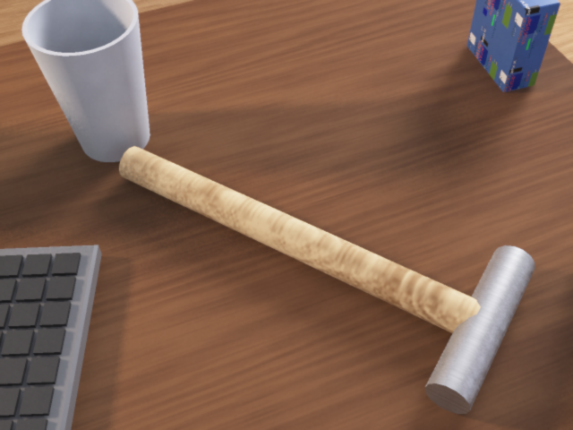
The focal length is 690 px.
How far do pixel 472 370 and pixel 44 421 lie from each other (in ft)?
0.782

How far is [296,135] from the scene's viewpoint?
1.778 ft

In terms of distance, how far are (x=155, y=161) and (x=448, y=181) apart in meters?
0.214

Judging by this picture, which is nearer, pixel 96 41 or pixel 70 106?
pixel 70 106

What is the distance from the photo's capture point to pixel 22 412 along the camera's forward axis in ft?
1.255

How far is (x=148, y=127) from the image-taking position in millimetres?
536

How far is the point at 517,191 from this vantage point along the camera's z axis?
19.64 inches

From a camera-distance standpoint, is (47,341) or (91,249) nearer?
(47,341)

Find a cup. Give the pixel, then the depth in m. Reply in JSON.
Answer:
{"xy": [96, 75], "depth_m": 0.455}

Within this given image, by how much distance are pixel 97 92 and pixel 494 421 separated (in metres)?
0.326

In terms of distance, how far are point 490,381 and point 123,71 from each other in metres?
0.308

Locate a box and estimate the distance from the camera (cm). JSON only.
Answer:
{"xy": [512, 38], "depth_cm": 53.4}

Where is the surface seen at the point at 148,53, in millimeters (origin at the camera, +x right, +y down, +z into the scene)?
(-124, -144, 614)

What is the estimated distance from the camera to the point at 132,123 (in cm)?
50.7

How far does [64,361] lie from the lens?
15.96 inches

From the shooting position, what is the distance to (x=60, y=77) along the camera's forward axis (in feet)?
1.497

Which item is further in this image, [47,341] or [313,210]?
[313,210]

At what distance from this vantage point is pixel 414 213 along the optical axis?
1.601 feet

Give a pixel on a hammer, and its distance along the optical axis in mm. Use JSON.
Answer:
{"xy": [365, 273], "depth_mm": 429}

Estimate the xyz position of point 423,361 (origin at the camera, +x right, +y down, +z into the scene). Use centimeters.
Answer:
(8.2, 8.8, 41.4)
